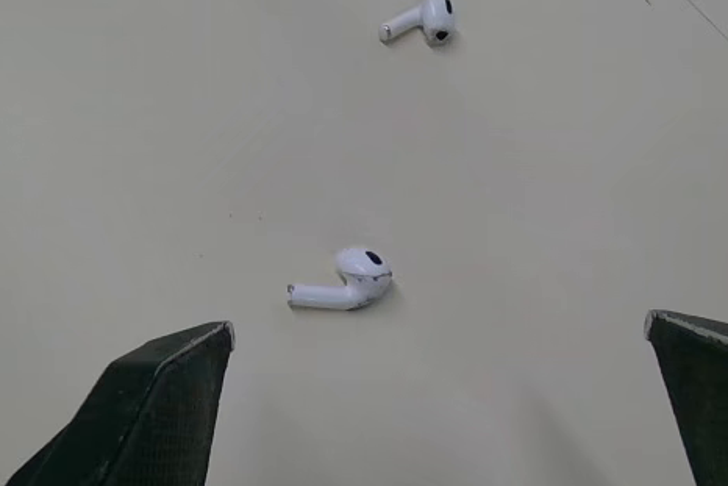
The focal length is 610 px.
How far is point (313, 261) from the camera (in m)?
0.188
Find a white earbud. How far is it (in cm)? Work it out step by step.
Pixel: (366, 274)
Edges: (313, 307), (382, 259)
Size in pixels = √((382 − 313)² + (307 − 259)²) = 84 px
Real size ≈ 2.5 cm
Depth = focal length × real size / size in pixels = 610 × 2.5 / 84 = 18.2 cm
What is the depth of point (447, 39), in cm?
23.9
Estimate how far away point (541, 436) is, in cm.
17.5
